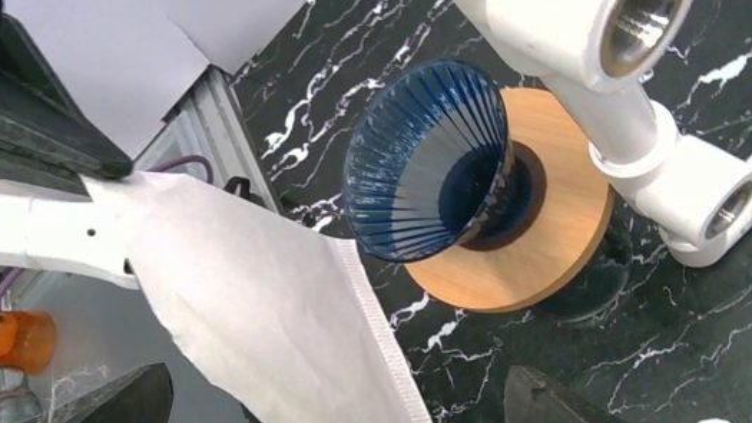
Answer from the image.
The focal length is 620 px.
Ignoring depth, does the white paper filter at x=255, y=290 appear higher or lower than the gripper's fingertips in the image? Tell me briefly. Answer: The white paper filter at x=255, y=290 is higher in the image.
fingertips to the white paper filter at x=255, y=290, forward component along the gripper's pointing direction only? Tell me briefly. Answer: That'd be 2.8 centimeters.
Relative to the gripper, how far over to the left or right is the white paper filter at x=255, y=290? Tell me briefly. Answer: Estimate: 2.1 centimeters to the left.
